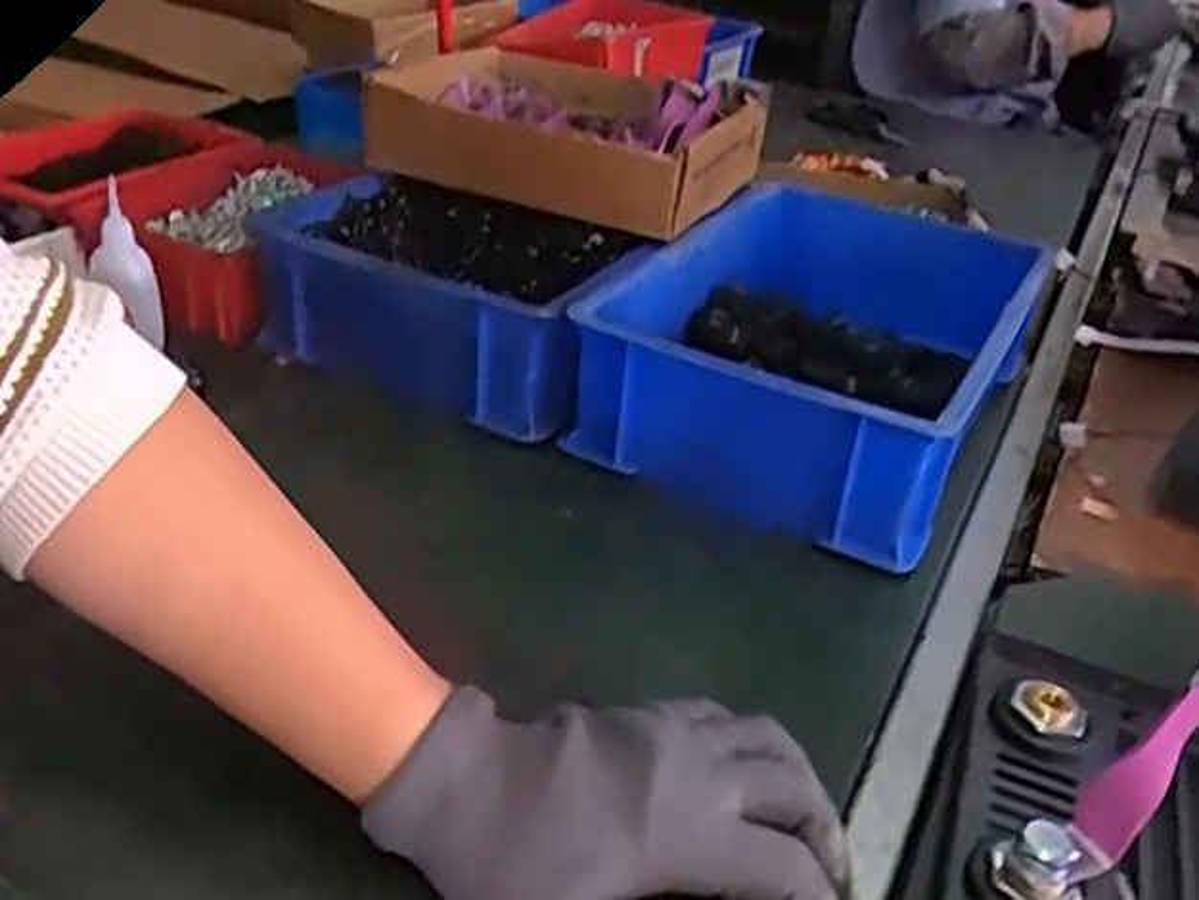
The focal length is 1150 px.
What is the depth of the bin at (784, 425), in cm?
66.0
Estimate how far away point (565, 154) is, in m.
0.71
